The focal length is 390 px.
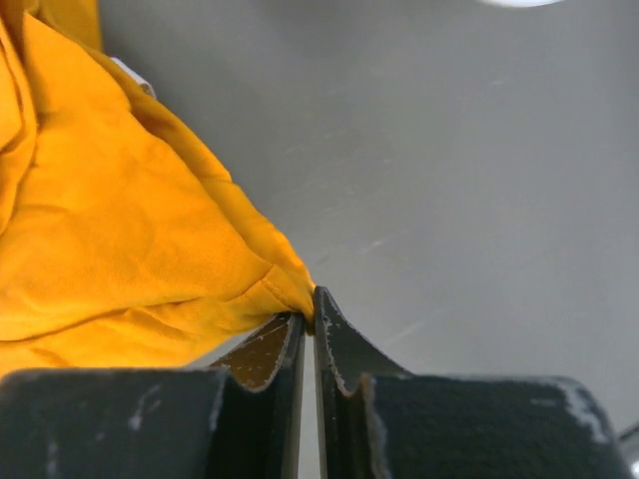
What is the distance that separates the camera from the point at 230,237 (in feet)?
0.489

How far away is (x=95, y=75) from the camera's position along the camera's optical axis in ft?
0.451

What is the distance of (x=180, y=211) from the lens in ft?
0.497

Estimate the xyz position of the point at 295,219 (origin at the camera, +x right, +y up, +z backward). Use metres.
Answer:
(-0.013, 0.012, -0.202)

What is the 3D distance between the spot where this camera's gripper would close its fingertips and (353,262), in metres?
0.071

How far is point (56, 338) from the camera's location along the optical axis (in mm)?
160

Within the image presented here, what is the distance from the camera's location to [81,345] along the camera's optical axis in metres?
0.159

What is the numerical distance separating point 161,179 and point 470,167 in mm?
161

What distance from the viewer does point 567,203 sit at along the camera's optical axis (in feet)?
0.779

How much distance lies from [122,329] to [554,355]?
0.269 m

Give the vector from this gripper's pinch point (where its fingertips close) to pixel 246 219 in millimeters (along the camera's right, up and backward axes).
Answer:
(-25, 29, -4)

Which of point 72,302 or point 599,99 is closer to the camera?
point 72,302

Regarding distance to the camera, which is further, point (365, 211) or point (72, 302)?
point (365, 211)

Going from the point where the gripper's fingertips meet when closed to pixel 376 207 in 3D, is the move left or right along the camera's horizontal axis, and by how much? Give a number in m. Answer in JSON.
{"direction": "right", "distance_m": 0.035}

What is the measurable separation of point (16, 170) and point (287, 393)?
0.140 m

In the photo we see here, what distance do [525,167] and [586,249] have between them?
0.250ft

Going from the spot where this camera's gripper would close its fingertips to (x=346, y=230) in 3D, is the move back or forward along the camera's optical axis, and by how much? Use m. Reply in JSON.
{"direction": "forward", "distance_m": 0.061}

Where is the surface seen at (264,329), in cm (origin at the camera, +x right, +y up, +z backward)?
(-1.4, -2.2, -10.0)

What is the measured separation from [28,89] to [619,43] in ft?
0.950

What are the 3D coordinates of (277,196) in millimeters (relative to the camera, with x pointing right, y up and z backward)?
(-21, 24, -197)

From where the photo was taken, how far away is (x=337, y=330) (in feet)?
0.324

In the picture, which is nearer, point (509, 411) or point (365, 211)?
point (509, 411)

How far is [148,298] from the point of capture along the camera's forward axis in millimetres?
149

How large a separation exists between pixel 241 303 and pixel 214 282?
0.043 ft

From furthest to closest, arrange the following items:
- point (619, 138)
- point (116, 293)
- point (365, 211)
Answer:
point (619, 138), point (365, 211), point (116, 293)

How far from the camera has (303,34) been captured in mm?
181

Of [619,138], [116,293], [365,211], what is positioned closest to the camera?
[116,293]
